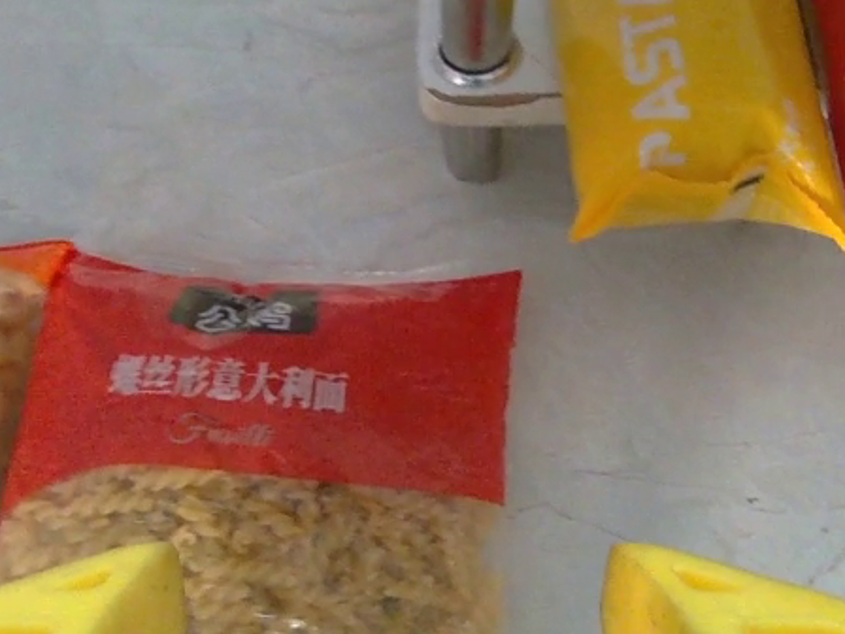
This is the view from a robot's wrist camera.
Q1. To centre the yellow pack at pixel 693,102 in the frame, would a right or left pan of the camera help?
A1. right

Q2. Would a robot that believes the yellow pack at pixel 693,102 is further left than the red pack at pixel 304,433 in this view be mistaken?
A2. yes

